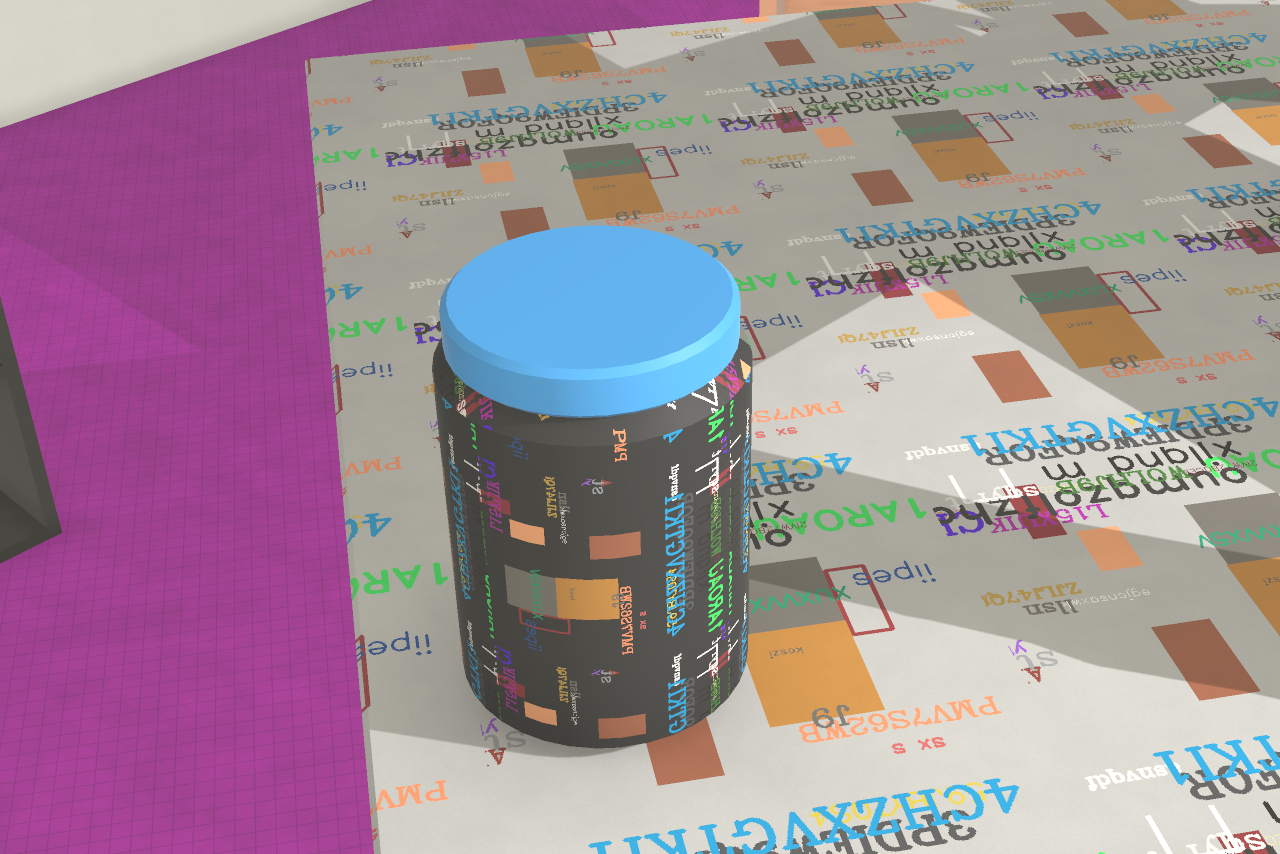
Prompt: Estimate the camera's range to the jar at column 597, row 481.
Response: approximately 459 mm

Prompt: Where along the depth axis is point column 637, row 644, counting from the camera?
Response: approximately 492 mm

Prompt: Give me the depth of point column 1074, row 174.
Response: approximately 826 mm

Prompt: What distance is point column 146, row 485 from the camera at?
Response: approximately 2195 mm

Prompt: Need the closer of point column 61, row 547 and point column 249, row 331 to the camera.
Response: point column 61, row 547

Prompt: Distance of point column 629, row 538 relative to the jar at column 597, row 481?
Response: approximately 21 mm

